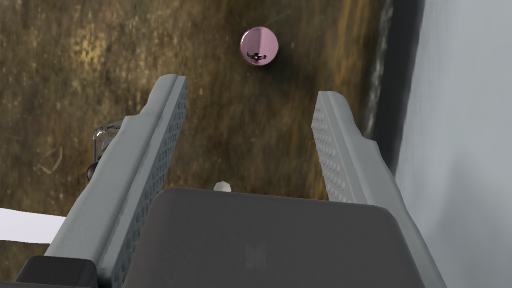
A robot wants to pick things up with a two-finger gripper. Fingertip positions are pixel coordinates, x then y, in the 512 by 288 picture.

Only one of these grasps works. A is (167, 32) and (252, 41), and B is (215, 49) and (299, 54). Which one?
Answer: B

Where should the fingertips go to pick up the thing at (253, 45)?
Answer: [[231, 25], [282, 71]]

